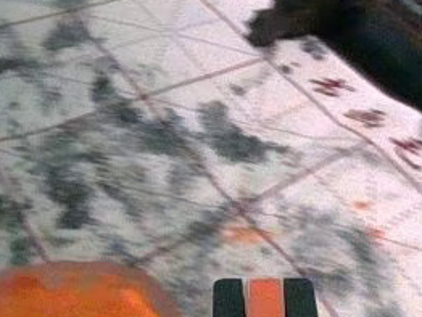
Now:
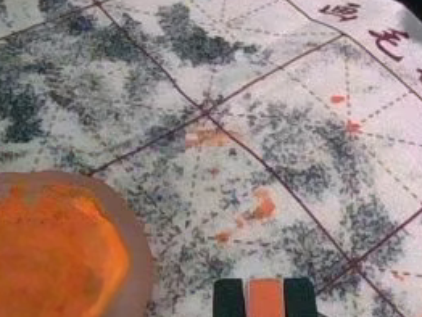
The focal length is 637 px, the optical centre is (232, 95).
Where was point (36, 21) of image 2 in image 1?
[87, 111]
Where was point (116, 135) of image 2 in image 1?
[159, 227]
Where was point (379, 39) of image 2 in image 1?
[401, 148]
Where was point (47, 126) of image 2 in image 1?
[97, 214]
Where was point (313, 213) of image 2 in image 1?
[337, 315]
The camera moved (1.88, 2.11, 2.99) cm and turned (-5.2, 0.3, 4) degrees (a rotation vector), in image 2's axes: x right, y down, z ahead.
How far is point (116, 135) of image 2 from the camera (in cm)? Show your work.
In image 1: (159, 227)
Lens distortion: small
Without the rotation = (159, 227) rotated by (5.2, -0.3, -4) degrees = (164, 173)
Disparity in x = 164 - 116 = 48 px
Pixels from centre = 164 - 232 = -68 px
Depth = (focal length × move right - pixels from centre × move ahead) / disparity = (637 × 1.88 - (-68) × 2.99) / 48 = (1197.56 - (-203.32)) / 48 = 1400.88 / 48 = 29.2 cm
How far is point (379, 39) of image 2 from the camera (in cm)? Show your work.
In image 1: (401, 148)
Lens distortion: small
Without the rotation = (401, 148) rotated by (5.2, -0.3, -4) degrees = (398, 78)
Disparity in y = 78 - 39 = 39 px
Pixels from centre = 78 - 95 = -17 px
Depth = (focal length × move down - pixels from centre × move ahead) / disparity = (637 × 2.11 - (-17) × 2.99) / 39 = (1344.07 - (-50.83)) / 39 = 1394.9 / 39 = 35.8 cm
